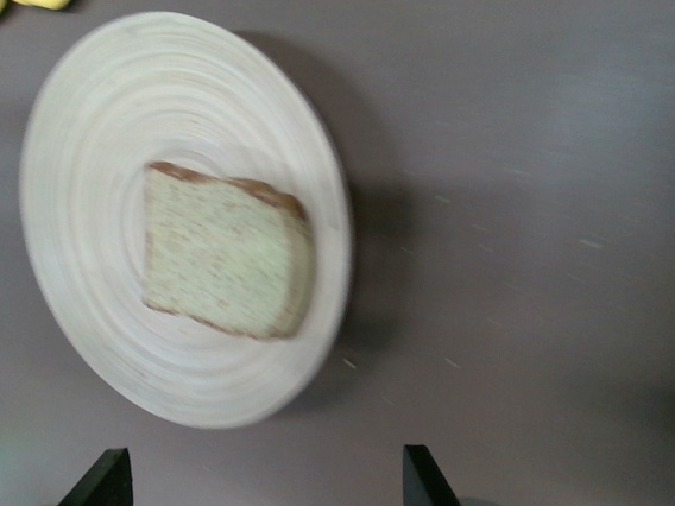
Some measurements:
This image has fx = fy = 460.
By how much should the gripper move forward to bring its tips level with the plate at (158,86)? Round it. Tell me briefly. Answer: Something like 19cm.
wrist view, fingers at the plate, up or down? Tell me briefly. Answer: The answer is up.
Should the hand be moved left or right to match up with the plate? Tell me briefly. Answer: Confirmed: left.
